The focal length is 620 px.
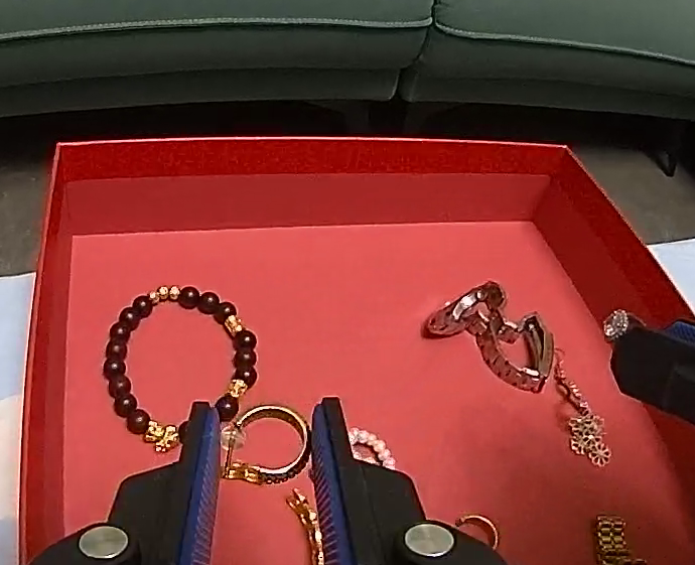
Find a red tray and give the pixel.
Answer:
(65, 238)

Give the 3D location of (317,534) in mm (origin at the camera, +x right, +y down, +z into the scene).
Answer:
(-8, 79, 184)

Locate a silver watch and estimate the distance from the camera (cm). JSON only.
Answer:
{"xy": [509, 338], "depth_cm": 26.1}

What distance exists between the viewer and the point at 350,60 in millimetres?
761

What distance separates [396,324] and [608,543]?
12.3 centimetres

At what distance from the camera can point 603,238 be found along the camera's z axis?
275 millimetres

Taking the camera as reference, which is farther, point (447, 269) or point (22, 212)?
point (22, 212)

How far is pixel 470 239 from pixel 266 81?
1.732ft

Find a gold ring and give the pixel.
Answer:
[272,421]

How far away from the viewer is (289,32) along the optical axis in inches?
27.07

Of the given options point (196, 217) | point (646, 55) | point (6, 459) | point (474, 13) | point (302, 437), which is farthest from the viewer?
point (646, 55)

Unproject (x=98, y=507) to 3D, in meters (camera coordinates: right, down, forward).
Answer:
(-0.076, 0.071, 0.176)

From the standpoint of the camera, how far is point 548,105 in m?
0.94

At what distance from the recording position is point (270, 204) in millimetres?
273

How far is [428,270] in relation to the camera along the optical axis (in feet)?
0.93

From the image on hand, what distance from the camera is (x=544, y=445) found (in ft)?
0.75

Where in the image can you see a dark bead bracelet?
(121, 343)

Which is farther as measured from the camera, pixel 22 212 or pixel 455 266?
pixel 22 212

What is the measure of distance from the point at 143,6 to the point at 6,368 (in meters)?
0.54

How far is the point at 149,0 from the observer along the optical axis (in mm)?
611

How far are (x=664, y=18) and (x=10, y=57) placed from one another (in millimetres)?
959
